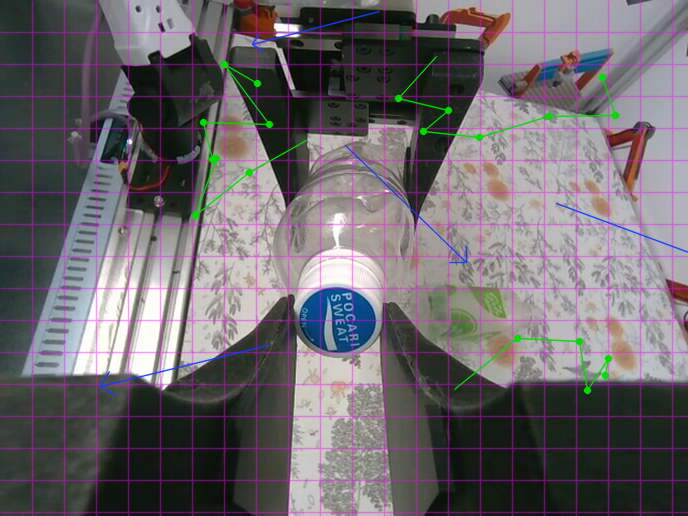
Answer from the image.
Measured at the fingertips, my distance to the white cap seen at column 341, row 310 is 16 mm.
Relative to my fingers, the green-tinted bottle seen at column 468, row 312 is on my right.
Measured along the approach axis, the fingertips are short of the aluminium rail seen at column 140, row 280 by 188 mm.
